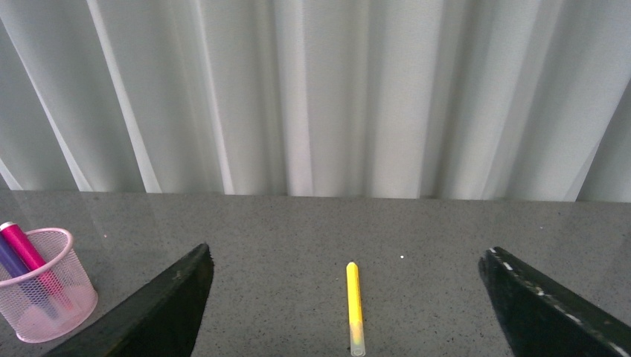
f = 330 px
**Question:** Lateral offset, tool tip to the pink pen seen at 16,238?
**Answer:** left 35.4 centimeters

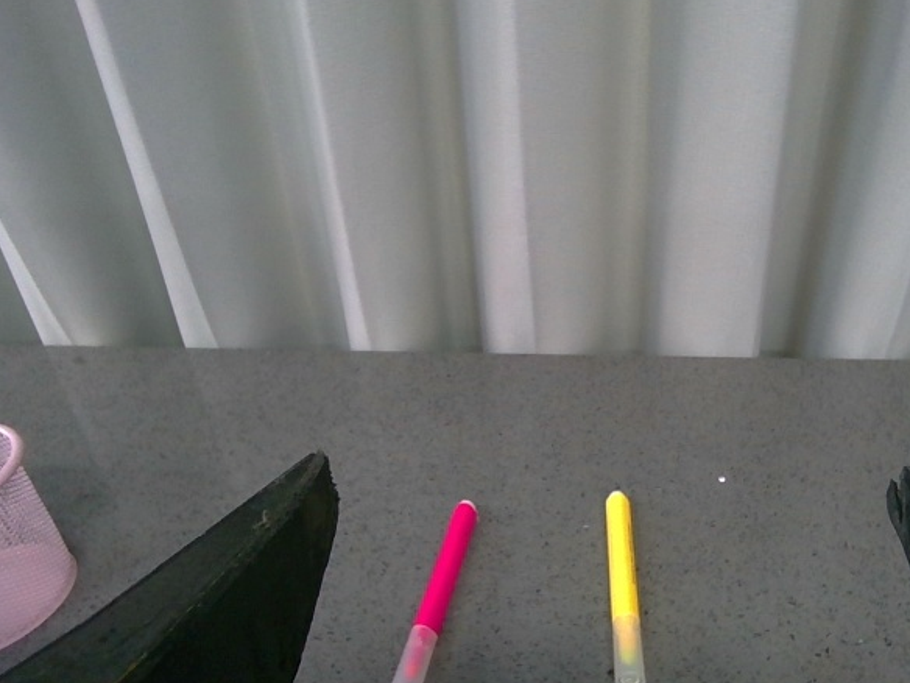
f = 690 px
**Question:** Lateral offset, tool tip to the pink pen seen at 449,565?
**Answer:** left 6.9 centimeters

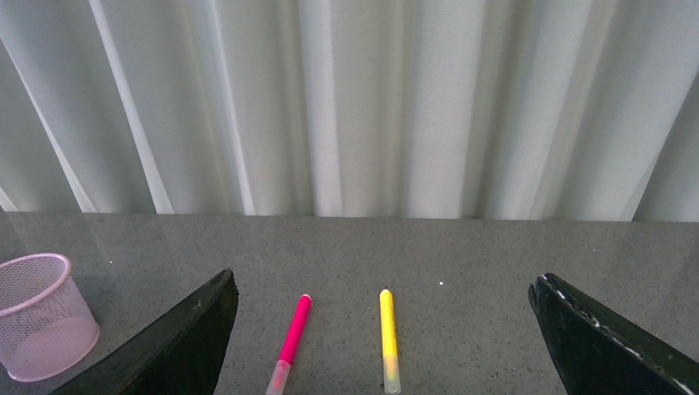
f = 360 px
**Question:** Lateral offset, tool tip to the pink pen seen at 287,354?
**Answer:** left 7.5 centimeters

